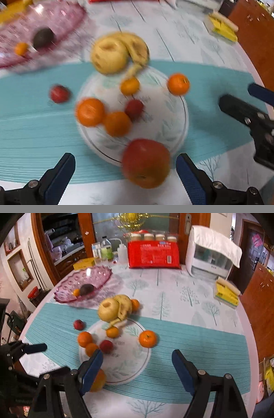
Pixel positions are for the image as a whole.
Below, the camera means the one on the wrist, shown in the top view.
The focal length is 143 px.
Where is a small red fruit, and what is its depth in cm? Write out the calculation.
Pixel: (134, 108)
Endpoints: (130, 118), (138, 99)
Size in pixels = sqrt((138 - 130)^2 + (118 - 99)^2) = 21 px
Physical size ≈ 3.1 cm
Distance from the camera = focal length * physical size / size in pixels = 143 * 3.1 / 21 = 21.1 cm
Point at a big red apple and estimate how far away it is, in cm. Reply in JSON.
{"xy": [145, 166], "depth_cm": 15.3}
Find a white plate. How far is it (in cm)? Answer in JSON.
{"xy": [161, 122], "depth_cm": 24.1}
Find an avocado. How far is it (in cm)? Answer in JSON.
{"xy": [43, 37], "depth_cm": 22.8}
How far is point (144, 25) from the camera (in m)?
0.35
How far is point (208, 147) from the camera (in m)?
0.23
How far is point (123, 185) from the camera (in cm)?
19.5
